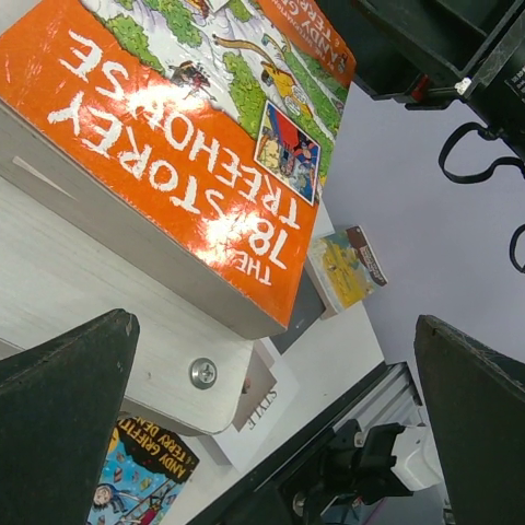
how far in front of the tool tip is the black-blue-yellow comic book, along the approach
(Unit: inches) No need to be exact.
Answer:
3 inches
L/R offset to the black-blue-yellow comic book from the tips? (Unit: inches) No need to be exact.
Answer:
6 inches to the left
